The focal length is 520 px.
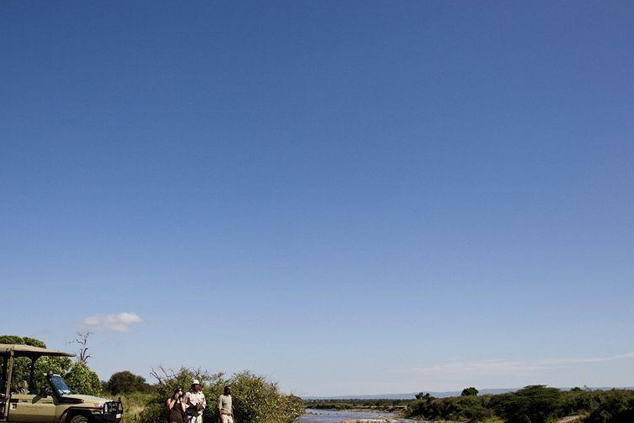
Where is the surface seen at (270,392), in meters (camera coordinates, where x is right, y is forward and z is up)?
(-2.01, 22.00, -7.70)

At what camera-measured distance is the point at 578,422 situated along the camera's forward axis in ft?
143

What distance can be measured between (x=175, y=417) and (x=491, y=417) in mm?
46842

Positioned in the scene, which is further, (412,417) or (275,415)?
(412,417)

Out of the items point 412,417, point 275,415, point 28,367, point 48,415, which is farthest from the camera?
point 412,417

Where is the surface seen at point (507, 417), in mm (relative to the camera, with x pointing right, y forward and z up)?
(17416, 48779, -18930)

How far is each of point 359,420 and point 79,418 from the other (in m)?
48.9

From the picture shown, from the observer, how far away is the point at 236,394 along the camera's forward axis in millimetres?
21065

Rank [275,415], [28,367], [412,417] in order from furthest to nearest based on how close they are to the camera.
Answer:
[412,417] > [28,367] > [275,415]

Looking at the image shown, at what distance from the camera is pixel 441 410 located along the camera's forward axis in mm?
66569

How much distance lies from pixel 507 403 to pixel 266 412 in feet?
117

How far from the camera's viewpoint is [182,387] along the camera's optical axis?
21964 mm

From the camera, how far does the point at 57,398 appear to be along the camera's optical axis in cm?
1635

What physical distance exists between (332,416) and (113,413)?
6460 centimetres

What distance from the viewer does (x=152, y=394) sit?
28.7m

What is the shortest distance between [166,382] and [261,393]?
173 inches

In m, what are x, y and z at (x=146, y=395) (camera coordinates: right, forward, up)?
(-10.69, 31.91, -11.53)

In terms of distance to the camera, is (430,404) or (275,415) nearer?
(275,415)

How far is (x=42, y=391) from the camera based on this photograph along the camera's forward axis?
647 inches

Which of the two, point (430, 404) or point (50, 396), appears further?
point (430, 404)

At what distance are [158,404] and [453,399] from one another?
183 ft

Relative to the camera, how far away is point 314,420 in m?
66.1

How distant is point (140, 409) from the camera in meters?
28.8
